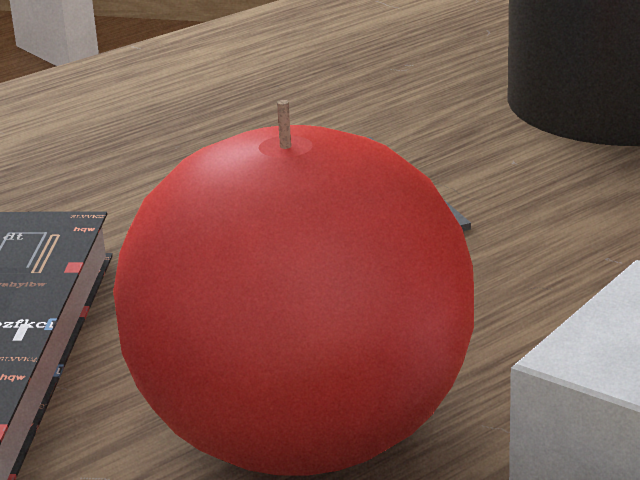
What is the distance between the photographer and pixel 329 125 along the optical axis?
20.37 inches

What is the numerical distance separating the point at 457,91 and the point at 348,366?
0.841 ft

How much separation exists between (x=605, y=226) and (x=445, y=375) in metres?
0.138

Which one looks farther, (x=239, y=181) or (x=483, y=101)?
(x=483, y=101)

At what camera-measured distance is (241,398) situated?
0.303 m

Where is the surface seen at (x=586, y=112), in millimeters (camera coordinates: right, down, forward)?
(87, -42, 490)

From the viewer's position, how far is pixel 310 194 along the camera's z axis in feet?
1.000

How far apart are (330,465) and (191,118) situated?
234 millimetres

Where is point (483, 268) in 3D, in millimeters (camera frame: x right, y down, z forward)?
(46, 8, 421)

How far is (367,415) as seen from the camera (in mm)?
308

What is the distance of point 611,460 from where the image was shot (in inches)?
11.04

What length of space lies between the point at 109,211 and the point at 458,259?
175mm

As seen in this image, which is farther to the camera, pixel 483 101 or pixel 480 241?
pixel 483 101

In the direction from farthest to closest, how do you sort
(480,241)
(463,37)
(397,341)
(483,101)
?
(463,37) → (483,101) → (480,241) → (397,341)

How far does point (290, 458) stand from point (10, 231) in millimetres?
144

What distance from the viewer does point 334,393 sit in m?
0.302

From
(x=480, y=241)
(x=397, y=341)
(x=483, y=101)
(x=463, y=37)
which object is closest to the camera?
(x=397, y=341)

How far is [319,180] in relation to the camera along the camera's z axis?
308 millimetres

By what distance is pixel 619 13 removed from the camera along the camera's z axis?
1.544 ft

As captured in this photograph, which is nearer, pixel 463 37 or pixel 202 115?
pixel 202 115

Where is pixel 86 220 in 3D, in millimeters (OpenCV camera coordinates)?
(-67, -6, 427)

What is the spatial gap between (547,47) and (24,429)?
22.5cm

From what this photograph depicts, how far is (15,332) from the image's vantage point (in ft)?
1.223
